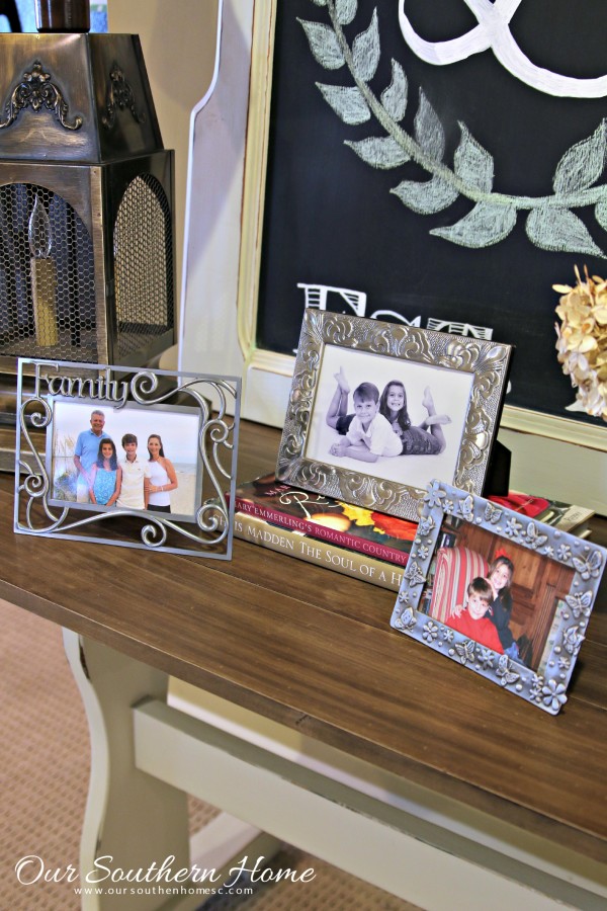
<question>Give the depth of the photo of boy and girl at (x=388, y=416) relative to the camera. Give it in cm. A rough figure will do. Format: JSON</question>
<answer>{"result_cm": 138}</answer>
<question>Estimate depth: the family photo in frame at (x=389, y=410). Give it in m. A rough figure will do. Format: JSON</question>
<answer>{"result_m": 1.38}</answer>
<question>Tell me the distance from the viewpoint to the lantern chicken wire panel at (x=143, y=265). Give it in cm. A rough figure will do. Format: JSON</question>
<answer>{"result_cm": 153}</answer>
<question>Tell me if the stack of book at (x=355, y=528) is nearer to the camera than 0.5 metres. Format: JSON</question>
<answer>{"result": false}</answer>
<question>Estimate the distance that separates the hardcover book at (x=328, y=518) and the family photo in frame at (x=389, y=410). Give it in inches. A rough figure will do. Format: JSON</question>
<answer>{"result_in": 5}</answer>
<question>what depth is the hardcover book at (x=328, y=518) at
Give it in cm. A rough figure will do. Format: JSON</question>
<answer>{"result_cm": 137}</answer>
